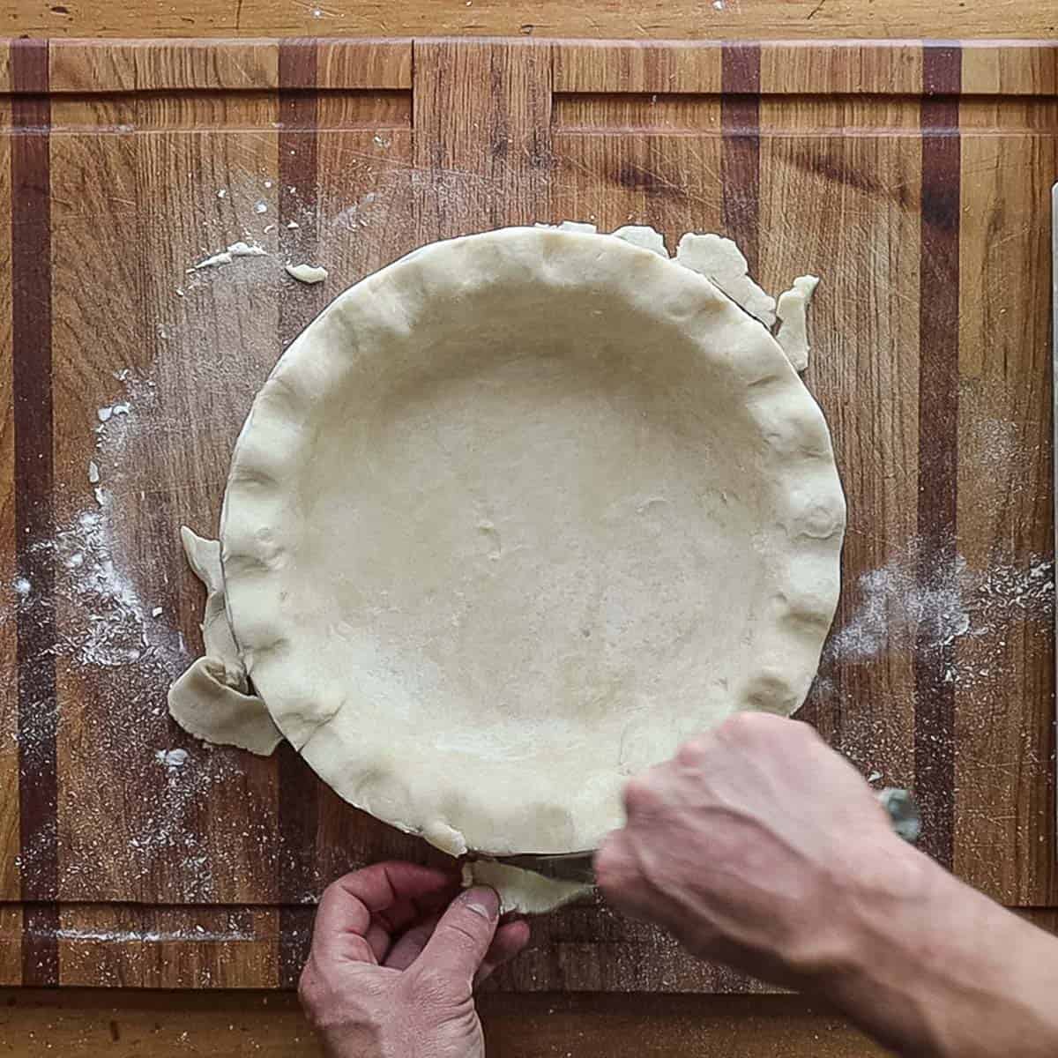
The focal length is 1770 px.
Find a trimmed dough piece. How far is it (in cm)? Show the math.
Pixel: (219, 670)
Edges: (185, 525), (232, 744)
Size in pixels = √((232 − 185)² + (744 − 525)²) = 224 px
Real size ≈ 9.1 cm
Distance from the camera = focal length × real size ÷ size in pixels = 1770 × 9.1 ÷ 224 = 71.9 cm
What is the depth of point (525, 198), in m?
0.723
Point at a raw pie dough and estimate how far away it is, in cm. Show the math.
Pixel: (525, 534)
Edges: (249, 746), (773, 317)
Size in pixels = √((773 − 249)² + (746 − 317)²) = 677 px
Real size ≈ 26.8 cm
Distance from the camera = focal length × real size ÷ size in pixels = 1770 × 26.8 ÷ 677 = 70.1 cm
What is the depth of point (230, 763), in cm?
72.8
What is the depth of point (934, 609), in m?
0.729
